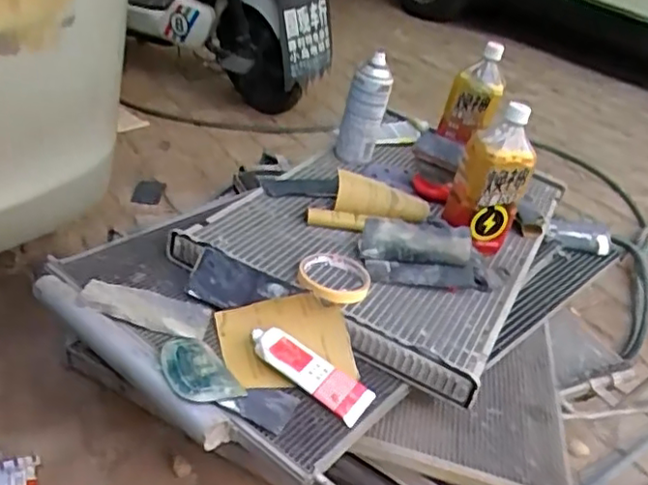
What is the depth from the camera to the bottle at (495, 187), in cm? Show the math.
Edge pixels: (527, 105), (472, 245)
Real size across the view ≈ 20.7 cm
Apparent size = sqrt((527 - 472)^2 + (245 - 105)^2) = 150 px
Focal length ≈ 650 px
Depth = focal length * real size / apparent size = 650 * 20.7 / 150 = 89.7 cm
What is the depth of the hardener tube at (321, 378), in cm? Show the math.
Edge pixels: (254, 329), (363, 413)
Real size across the view ≈ 14.5 cm
Apparent size = sqrt((363 - 254)^2 + (413 - 329)^2) = 138 px
Depth = focal length * real size / apparent size = 650 * 14.5 / 138 = 68.3 cm
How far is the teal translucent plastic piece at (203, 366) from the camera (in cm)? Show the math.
Edge pixels: (168, 339), (218, 402)
Real size across the view ≈ 8.0 cm
Apparent size = sqrt((218 - 168)^2 + (402 - 339)^2) = 80 px
Depth = focal length * real size / apparent size = 650 * 8.0 / 80 = 65.0 cm
